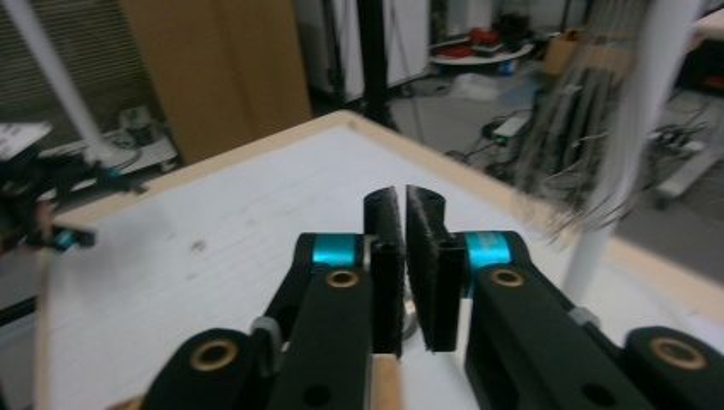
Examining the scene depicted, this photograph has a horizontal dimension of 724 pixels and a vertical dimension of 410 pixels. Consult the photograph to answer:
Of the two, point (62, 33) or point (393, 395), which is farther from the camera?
point (62, 33)

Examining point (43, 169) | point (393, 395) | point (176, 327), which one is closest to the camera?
point (393, 395)

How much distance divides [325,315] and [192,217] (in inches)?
21.01

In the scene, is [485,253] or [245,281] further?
[245,281]

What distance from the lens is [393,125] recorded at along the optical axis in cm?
164.7

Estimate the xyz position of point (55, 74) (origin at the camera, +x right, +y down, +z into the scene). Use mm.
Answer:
(-1471, -627, 1765)

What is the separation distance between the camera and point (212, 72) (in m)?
1.800

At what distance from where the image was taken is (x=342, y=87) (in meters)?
1.534

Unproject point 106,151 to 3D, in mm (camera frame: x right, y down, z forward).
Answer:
(-1395, -293, 2011)

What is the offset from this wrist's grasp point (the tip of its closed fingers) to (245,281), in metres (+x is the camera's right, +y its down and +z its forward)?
(-0.142, 0.078, 0.309)

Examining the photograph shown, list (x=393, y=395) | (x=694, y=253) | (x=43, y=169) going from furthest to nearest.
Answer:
(x=694, y=253), (x=43, y=169), (x=393, y=395)

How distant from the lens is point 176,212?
549mm

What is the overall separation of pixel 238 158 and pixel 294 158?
13.1 cm

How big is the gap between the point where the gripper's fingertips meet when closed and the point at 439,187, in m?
0.430

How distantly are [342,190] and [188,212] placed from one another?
22.9 centimetres

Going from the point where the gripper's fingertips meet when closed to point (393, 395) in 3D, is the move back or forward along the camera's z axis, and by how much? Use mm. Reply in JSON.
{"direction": "forward", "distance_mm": 170}

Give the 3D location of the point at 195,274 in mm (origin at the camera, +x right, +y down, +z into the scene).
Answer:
(-198, 82, 439)

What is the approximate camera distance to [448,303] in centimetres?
8.4

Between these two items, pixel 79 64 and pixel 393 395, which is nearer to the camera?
pixel 393 395

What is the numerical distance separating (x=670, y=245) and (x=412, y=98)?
5.678 ft

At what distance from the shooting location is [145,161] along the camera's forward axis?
6.384 ft

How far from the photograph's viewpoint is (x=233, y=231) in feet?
1.634

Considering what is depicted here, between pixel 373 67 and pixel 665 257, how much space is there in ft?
4.041

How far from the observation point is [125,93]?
229.8cm

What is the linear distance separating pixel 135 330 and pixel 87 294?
0.104 m

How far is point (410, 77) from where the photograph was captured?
259.5cm

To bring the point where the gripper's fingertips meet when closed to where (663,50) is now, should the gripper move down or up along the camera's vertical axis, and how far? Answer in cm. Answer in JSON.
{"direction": "up", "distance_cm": 8.3}
